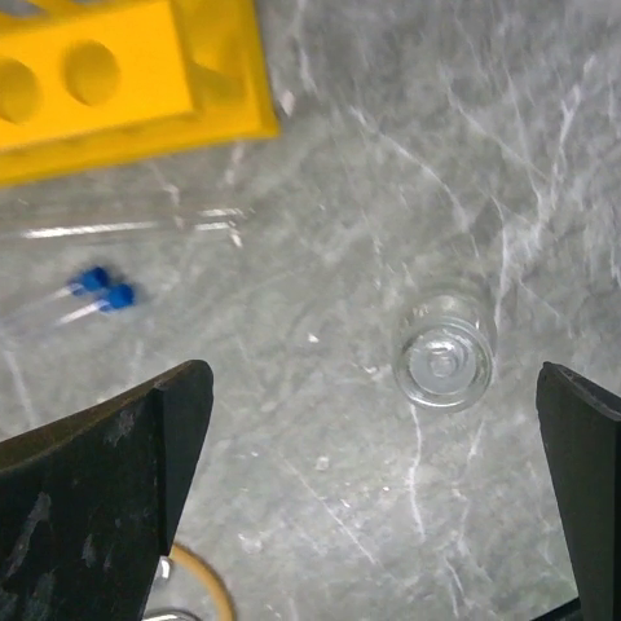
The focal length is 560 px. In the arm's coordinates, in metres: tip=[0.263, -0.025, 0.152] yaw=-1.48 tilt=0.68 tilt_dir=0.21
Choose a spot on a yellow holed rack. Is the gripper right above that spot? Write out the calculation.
Yellow holed rack: at (80, 87)
Going straight down, the gripper lands at: (412, 286)
Error right in the image ≈ -0.116 m
Error up in the image ≈ 0.087 m
Image right, in the arm's axes = (cos(yaw), sin(yaw)) = (cos(-1.48), sin(-1.48)) = (0.091, -0.996)
Image up, in the arm's axes = (-sin(yaw), cos(yaw)) = (0.996, 0.091)
Move = error right * image right + error up * image up = -0.116 * (0.091, -0.996) + 0.087 * (0.996, 0.091) = (0.076, 0.123) m
Target = tip + move = (0.263, -0.025) + (0.076, 0.123) = (0.339, 0.098) m
Length of the move = sqrt(0.076^2 + 0.123^2) = 0.145 m
Lined up (within 0.02 m)? 0.145 >= 0.02, so no
